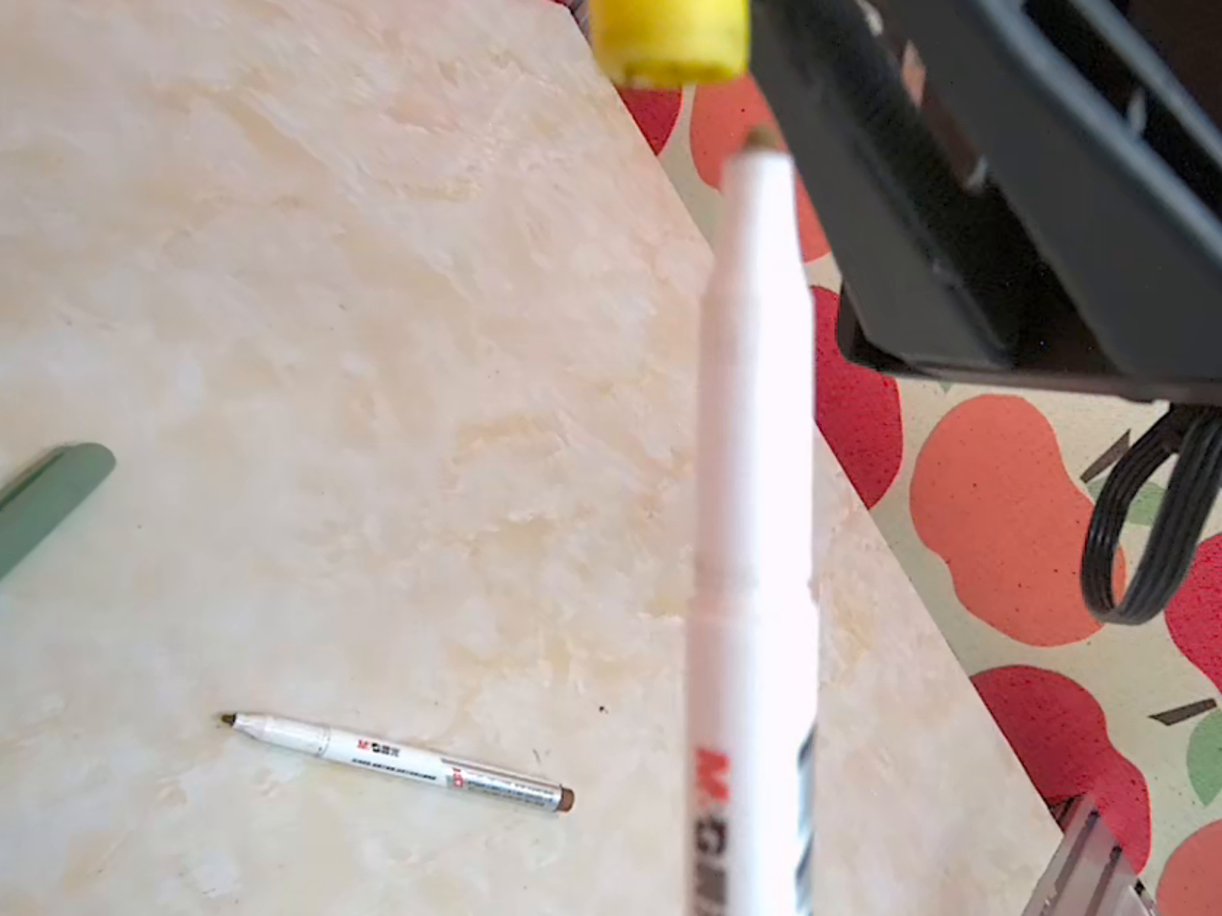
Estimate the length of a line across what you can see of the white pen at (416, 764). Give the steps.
Physical size ≈ 13.0 cm
Opposite edges: (220, 717), (572, 802)
Size in the image = √((572 − 220)² + (802 − 717)²) = 362 px
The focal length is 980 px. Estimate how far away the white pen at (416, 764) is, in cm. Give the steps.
Distance = focal length × physical size / size in the image = 980 × 13.0 / 362 = 35.2 cm
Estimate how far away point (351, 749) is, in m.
0.336
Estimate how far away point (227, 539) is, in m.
0.349
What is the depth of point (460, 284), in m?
0.514
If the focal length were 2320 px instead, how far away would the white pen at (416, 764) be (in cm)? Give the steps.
Distance = focal length × physical size / size in the image = 2320 × 13.0 / 362 = 83.3 cm
